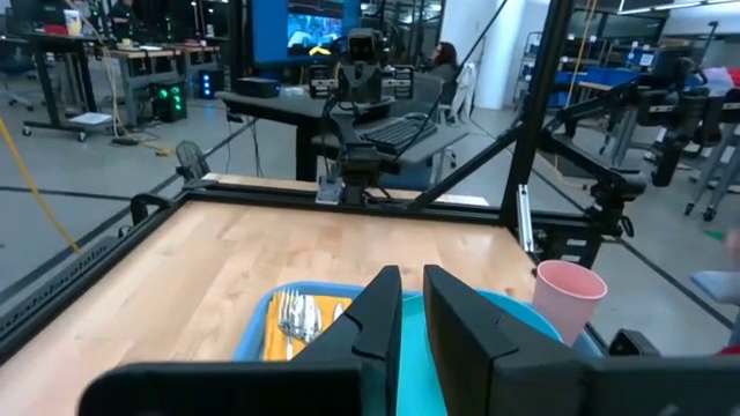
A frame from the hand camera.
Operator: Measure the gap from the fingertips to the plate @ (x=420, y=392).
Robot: 34.9 cm.
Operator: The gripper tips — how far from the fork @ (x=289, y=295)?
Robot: 42.7 cm.
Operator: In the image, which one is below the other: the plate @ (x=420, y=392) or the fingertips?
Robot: The plate @ (x=420, y=392).
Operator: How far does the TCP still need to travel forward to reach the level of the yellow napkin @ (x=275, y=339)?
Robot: 27.2 cm.
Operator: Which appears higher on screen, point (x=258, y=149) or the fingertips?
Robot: Point (x=258, y=149).
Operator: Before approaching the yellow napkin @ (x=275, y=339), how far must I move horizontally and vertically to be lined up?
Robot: Left 12.8 cm and down 24.2 cm.
